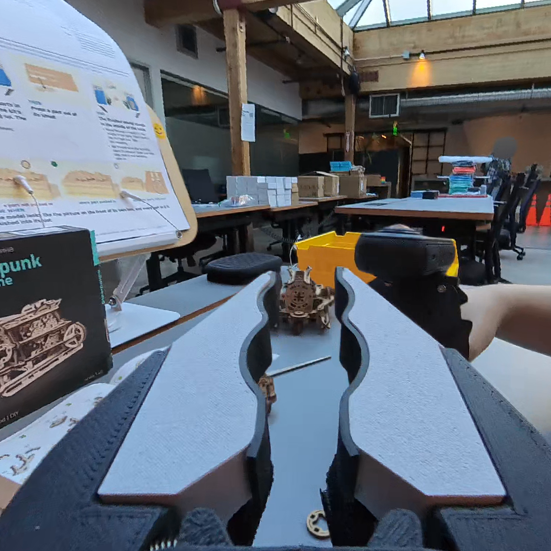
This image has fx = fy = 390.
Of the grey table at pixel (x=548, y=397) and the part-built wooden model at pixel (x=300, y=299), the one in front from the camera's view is the grey table.
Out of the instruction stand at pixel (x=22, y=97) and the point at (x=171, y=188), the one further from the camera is the point at (x=171, y=188).
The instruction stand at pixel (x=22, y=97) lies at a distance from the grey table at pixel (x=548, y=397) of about 680 millimeters.
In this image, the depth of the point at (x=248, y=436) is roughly 72 millimeters.
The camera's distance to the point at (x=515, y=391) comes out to 400 millimeters.
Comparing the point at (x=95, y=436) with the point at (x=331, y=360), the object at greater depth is the point at (x=331, y=360).
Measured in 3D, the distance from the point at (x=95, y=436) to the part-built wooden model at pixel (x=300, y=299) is 512 millimeters.
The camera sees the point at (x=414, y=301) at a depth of 283 millimeters.
